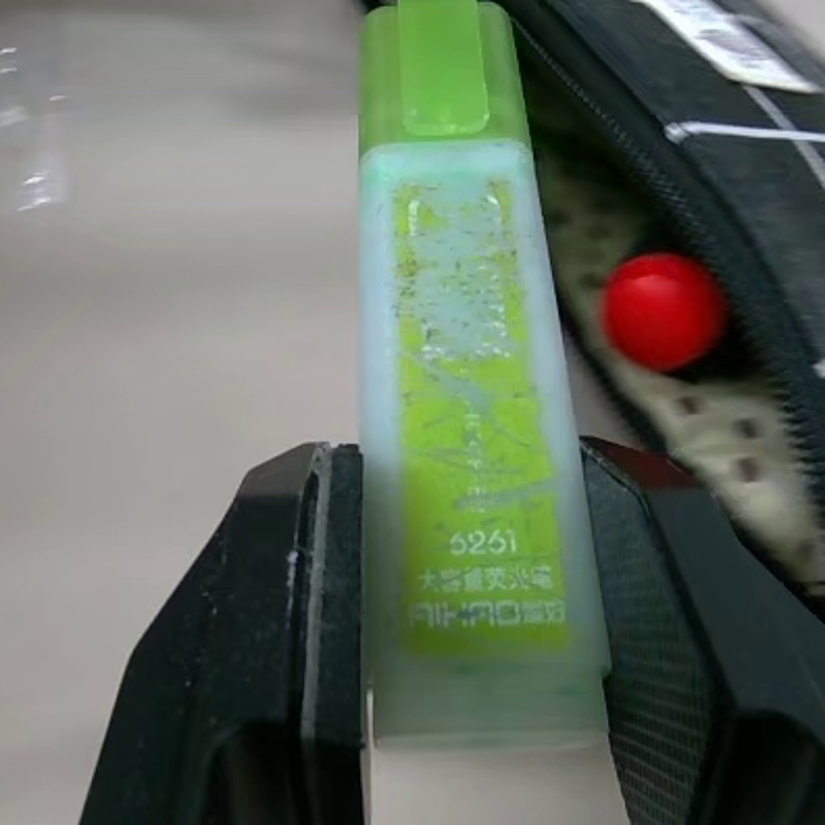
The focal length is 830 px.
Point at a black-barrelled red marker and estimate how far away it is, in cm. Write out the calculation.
Pixel: (663, 313)
Endpoints: (627, 259), (695, 361)
Size in pixels = sqrt((695 - 627)^2 + (361 - 259)^2) = 123 px
Real size ≈ 2.3 cm
Depth = focal length * real size / size in pixels = 830 * 2.3 / 123 = 15.5 cm
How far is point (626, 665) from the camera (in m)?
0.074
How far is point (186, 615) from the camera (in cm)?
6.5
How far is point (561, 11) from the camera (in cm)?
15.0
